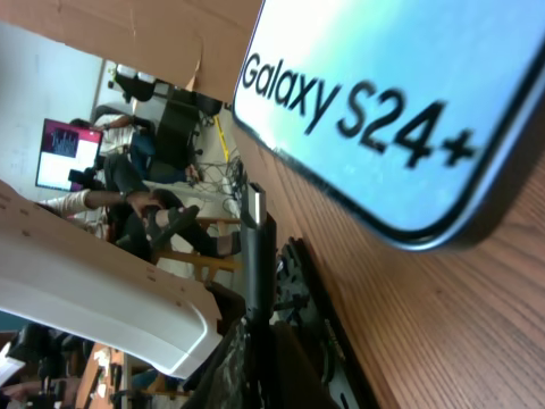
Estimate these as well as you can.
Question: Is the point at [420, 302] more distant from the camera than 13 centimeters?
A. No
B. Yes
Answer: B. Yes

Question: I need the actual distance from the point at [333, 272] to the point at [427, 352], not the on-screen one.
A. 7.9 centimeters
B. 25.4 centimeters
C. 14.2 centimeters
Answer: C. 14.2 centimeters

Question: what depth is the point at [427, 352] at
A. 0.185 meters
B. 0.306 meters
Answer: B. 0.306 meters

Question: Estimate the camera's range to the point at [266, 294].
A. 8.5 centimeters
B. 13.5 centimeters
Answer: A. 8.5 centimeters

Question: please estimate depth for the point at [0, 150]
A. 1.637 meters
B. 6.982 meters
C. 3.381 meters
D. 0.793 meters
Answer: C. 3.381 meters

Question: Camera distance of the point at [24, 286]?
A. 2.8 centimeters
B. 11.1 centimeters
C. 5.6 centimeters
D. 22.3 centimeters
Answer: D. 22.3 centimeters

